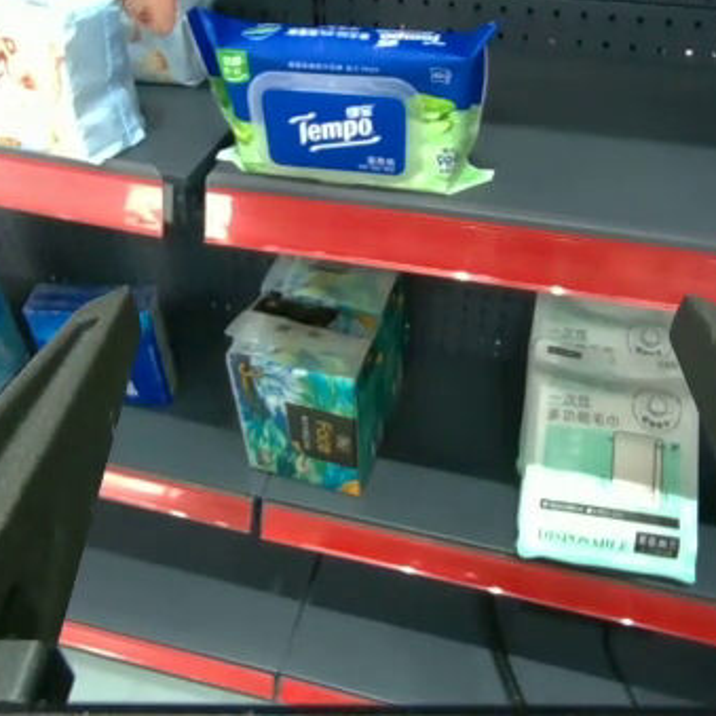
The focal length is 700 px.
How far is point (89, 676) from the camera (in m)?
1.015
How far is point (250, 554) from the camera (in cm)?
103.9
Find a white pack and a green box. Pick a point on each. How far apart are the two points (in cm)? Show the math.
White pack: at (607, 453), depth ≈ 70.0 cm
Green box: at (313, 389), depth ≈ 64.4 cm
Gap across the image ≈ 29.8 cm
Depth gap = 70.0 - 64.4 = 5.6 cm
Distance = √(gap across the image² + depth gap²) = √(29.8² + 5.6²) = 30.3 cm
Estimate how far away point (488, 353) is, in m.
0.899
